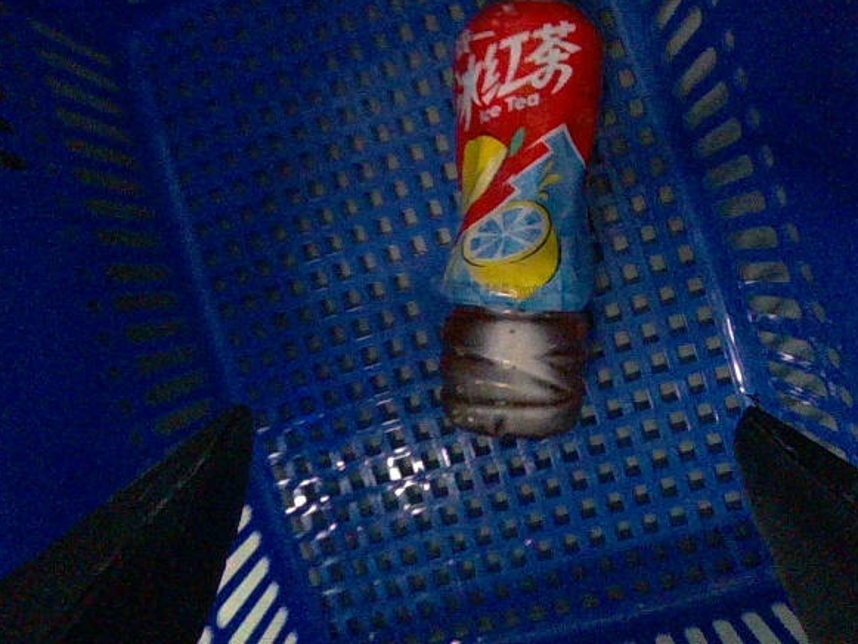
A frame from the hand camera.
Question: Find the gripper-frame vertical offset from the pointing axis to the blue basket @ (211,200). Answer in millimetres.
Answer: Move the gripper 44 millimetres down.

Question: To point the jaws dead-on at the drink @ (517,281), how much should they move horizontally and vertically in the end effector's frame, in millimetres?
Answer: Move the gripper 23 millimetres to the right and 44 millimetres down.

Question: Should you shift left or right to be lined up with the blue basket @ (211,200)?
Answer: For the blue basket @ (211,200), it's left.

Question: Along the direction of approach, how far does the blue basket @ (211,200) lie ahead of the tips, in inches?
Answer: The blue basket @ (211,200) is 8.9 inches ahead.

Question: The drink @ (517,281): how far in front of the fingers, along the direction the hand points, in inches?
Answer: Looks like 5.3 inches.

